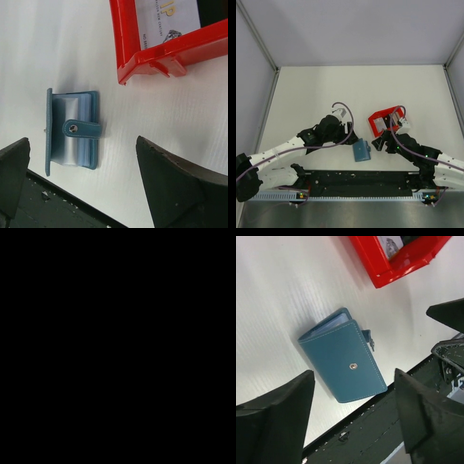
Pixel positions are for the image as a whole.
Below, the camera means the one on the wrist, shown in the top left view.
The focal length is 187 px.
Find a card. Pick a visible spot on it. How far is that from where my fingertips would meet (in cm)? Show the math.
Where the fingertips would meet: at (83, 140), depth ≈ 14.9 cm
Card: at (169, 19), depth ≈ 17.5 cm
Ahead = object depth - fingertip depth = 17.5 - 14.9 = 2.6 cm
Right of the fingertips ≈ 8.1 cm
Down from the fingertips ≈ -11.2 cm
Total distance = sqrt(ahead^2 + right^2 + down^2) = sqrt(2.6^2 + 8.1^2 + (-11.2)^2) = 14.1 cm
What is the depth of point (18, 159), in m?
0.121
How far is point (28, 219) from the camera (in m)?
0.329
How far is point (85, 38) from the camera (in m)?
0.262
